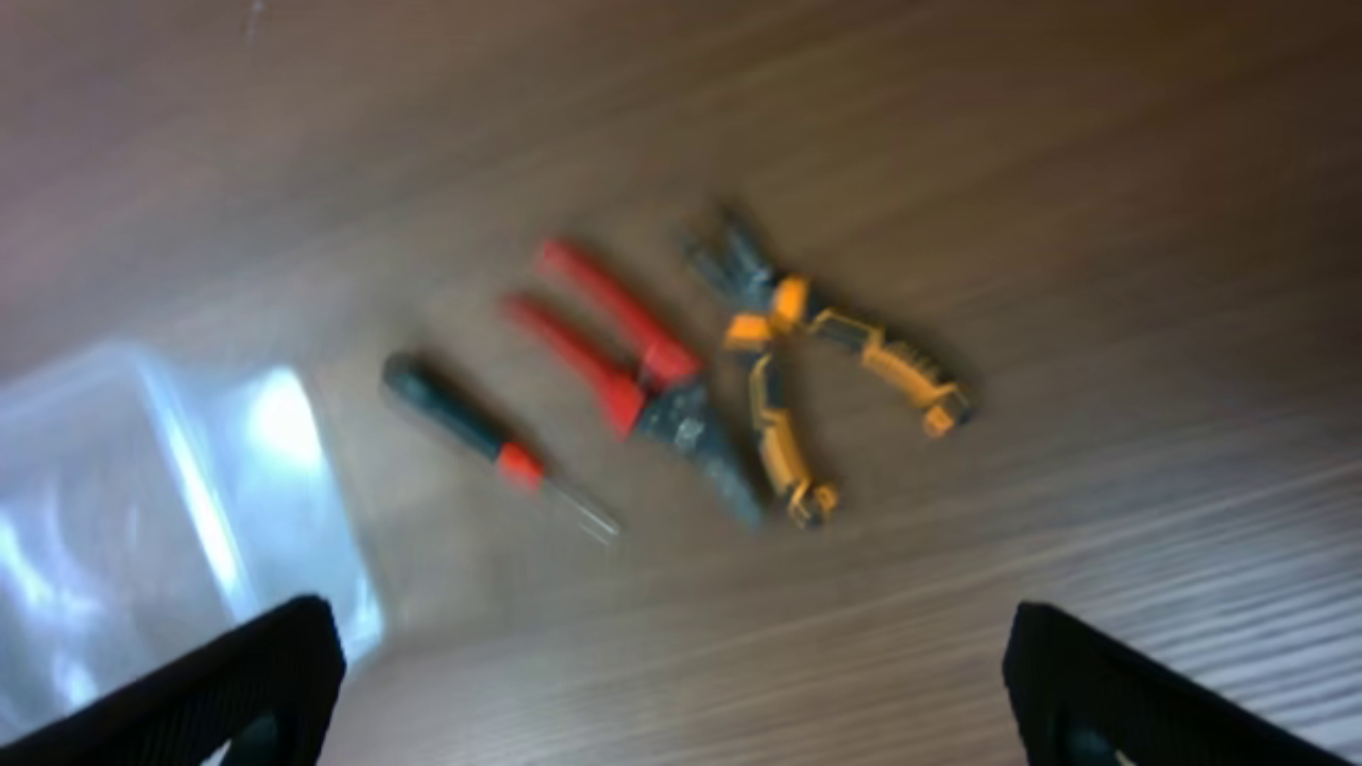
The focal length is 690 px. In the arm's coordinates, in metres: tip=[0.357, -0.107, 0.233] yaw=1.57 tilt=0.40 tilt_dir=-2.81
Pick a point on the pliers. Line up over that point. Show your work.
Pliers: pixel (654, 401)
Going straight down, the gripper lands at: (745, 428)
Error right in the picture ≈ -0.044 m
Error up in the picture ≈ 0.013 m
Picture right, in the arm's axes = (cos(yaw), sin(yaw)) = (cos(1.57), sin(1.57)) = (0.001, 1.000)
Picture up, in the arm's axes = (-sin(yaw), cos(yaw)) = (-1.000, 0.001)
Move = error right * picture right + error up * picture up = -0.044 * (0.001, 1.000) + 0.013 * (-1.000, 0.001) = (-0.013, -0.044) m
Goal = tip + move = (0.357, -0.107) + (-0.013, -0.044) = (0.344, -0.151) m
Length of the move = sqrt((-0.013)^2 + (-0.044)^2) = 0.046 m
Already lined up (within 0.02 m)? 0.046 >= 0.02, so no
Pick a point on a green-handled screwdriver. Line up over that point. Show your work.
Green-handled screwdriver: pixel (413, 379)
Going straight down, the gripper lands at: (745, 428)
Error right in the picture ≈ -0.166 m
Error up in the picture ≈ 0.022 m
Picture right, in the arm's axes = (cos(yaw), sin(yaw)) = (cos(1.57), sin(1.57)) = (0.001, 1.000)
Picture up, in the arm's axes = (-sin(yaw), cos(yaw)) = (-1.000, 0.001)
Move = error right * picture right + error up * picture up = -0.166 * (0.001, 1.000) + 0.022 * (-1.000, 0.001) = (-0.022, -0.166) m
Goal = tip + move = (0.357, -0.107) + (-0.022, -0.166) = (0.335, -0.273) m
Length of the move = sqrt((-0.022)^2 + (-0.166)^2) = 0.167 m
Already lined up (within 0.02 m)? 0.167 >= 0.02, so no
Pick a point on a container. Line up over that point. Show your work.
Container: pixel (173, 507)
Going straight down, the gripper lands at: (745, 428)
Error right in the picture ≈ -0.329 m
Error up in the picture ≈ -0.055 m
Picture right, in the arm's axes = (cos(yaw), sin(yaw)) = (cos(1.57), sin(1.57)) = (0.001, 1.000)
Picture up, in the arm's axes = (-sin(yaw), cos(yaw)) = (-1.000, 0.001)
Move = error right * picture right + error up * picture up = -0.329 * (0.001, 1.000) + (-0.055) * (-1.000, 0.001) = (0.055, -0.329) m
Goal = tip + move = (0.357, -0.107) + (0.055, -0.329) = (0.412, -0.436) m
Length of the move = sqrt(0.055^2 + (-0.329)^2) = 0.334 m
Already lined up (within 0.02 m)? 0.334 >= 0.02, so no
